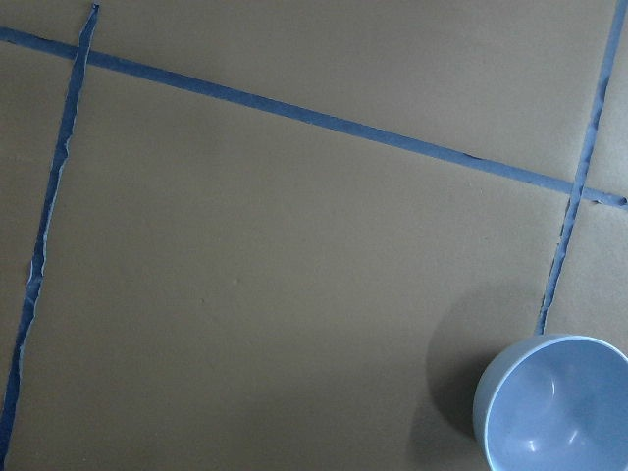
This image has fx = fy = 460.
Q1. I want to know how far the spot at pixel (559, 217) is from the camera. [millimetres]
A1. 386

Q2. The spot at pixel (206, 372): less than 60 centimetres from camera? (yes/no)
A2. Yes.

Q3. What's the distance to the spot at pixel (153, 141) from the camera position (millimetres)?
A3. 334

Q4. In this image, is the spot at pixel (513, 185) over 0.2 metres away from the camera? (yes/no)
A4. Yes.

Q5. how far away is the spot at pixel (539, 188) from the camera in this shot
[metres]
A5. 0.381

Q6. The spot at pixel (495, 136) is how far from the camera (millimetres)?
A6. 371

